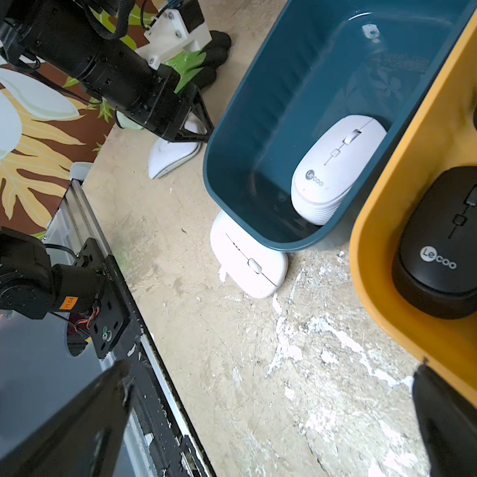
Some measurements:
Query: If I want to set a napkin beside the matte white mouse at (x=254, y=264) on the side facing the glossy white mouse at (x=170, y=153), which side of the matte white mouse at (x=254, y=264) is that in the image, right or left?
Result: left
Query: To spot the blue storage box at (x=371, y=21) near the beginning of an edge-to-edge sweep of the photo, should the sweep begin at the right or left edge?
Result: right
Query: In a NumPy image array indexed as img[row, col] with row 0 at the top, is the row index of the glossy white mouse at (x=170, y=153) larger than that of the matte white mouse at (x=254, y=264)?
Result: no
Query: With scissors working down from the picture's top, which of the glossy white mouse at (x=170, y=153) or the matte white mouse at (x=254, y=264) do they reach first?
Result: the glossy white mouse
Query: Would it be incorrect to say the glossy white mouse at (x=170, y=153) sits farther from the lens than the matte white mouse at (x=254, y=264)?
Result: no
